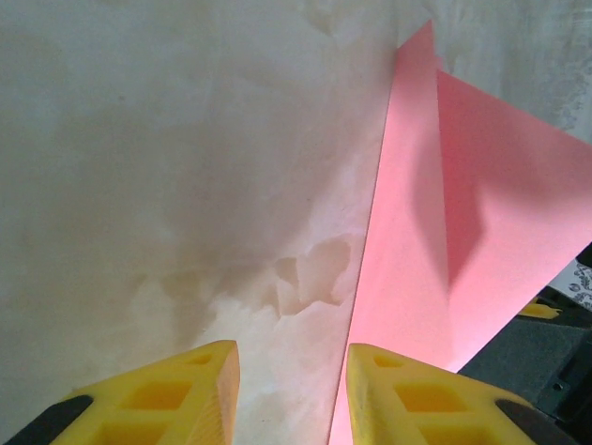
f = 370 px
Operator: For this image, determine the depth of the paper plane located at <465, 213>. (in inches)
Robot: 4.7 inches
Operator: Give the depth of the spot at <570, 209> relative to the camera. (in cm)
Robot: 10.6 centimetres
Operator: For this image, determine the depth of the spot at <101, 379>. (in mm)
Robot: 78 millimetres
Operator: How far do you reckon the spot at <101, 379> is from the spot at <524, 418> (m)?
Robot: 0.081 metres
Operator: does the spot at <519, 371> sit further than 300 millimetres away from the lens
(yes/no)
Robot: no
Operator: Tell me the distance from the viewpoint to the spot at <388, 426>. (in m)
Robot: 0.057 metres
